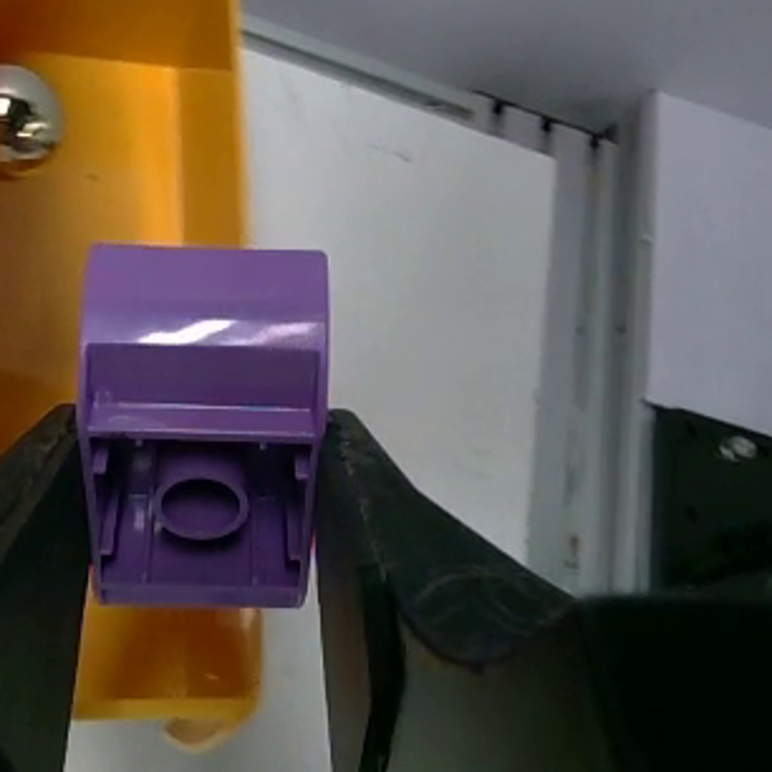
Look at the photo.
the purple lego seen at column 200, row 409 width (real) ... 3 cm
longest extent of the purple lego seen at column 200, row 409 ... 5 cm
